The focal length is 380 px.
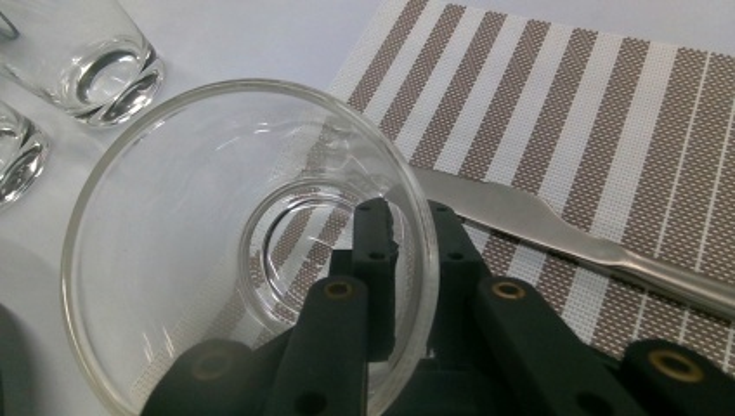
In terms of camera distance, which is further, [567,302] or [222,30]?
[222,30]

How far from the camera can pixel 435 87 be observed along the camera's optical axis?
0.619ft

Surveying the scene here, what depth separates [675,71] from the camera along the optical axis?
0.548 feet

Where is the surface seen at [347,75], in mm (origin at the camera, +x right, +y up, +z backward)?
(-10, 71, -203)

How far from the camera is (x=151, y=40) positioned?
249mm

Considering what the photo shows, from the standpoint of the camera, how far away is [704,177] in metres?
0.147

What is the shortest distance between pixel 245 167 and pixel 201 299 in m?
0.062

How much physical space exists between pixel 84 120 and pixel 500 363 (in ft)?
0.863

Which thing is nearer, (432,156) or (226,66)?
(432,156)

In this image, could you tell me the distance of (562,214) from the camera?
0.152m

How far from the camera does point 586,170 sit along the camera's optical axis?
15.7cm

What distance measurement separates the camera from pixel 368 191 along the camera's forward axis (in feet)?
0.545

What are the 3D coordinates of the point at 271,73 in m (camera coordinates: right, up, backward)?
(-0.055, 0.076, -0.215)

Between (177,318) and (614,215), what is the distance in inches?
7.41

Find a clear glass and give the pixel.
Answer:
[234, 234]

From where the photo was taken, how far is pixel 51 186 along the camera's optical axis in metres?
0.214

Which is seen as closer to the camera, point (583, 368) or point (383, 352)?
point (583, 368)

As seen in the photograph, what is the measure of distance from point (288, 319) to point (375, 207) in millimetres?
73
